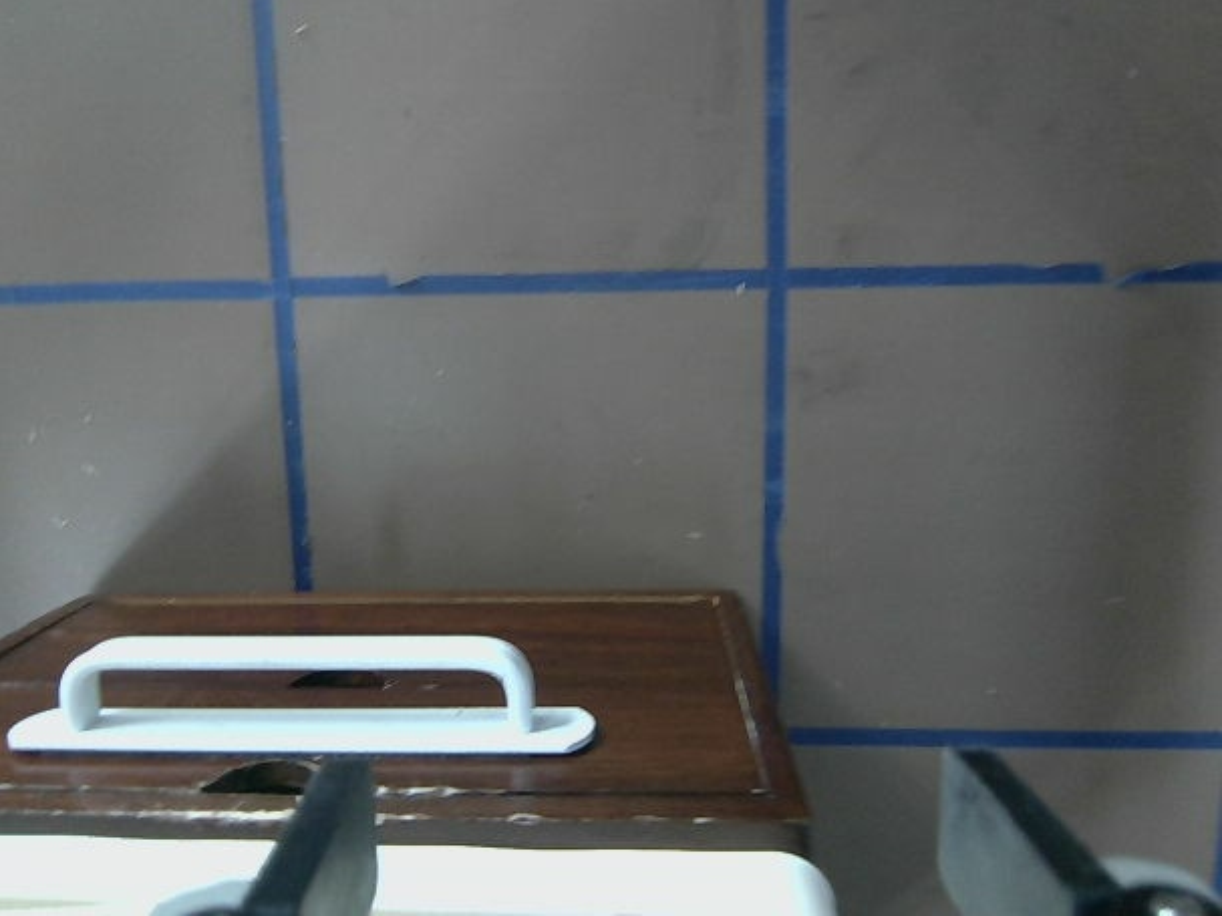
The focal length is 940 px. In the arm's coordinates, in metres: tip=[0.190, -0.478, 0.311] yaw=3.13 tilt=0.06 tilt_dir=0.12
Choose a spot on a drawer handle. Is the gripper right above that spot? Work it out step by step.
Drawer handle: pixel (79, 725)
Going straight down, the gripper lands at: (648, 481)
Offset right in the picture ≈ -0.202 m
Offset up in the picture ≈ -0.059 m
Picture right, in the arm's axes = (cos(yaw), sin(yaw)) = (cos(3.13), sin(3.13)) = (-1.000, 0.012)
Picture up, in the arm's axes = (-sin(yaw), cos(yaw)) = (-0.012, -1.000)
Move = offset right * picture right + offset up * picture up = -0.202 * (-1.000, 0.012) + (-0.059) * (-0.012, -1.000) = (0.203, 0.057) m
New position = tip + move = (0.190, -0.478) + (0.203, 0.057) = (0.393, -0.421) m
Length of the move = sqrt(0.203^2 + 0.057^2) = 0.211 m
Lined up (within 0.02 m)? 0.211 >= 0.02, so no
